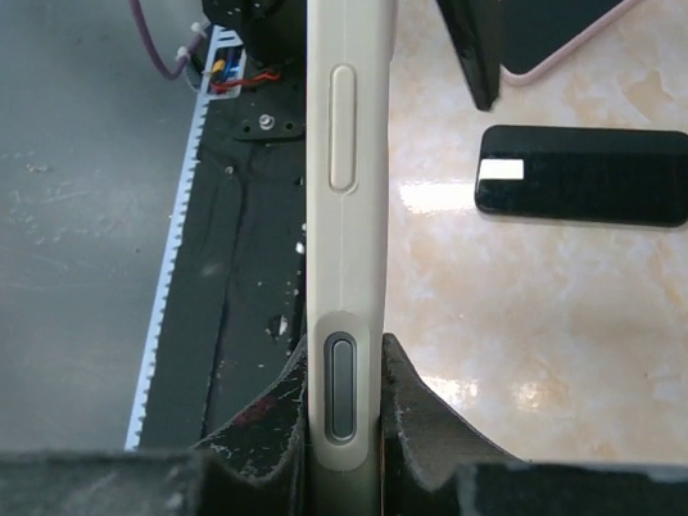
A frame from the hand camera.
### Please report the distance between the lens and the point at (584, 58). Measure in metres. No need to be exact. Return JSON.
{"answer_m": 0.43}

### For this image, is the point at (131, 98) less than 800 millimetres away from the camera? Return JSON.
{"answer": true}

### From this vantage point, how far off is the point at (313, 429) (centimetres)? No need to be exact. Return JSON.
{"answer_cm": 9}

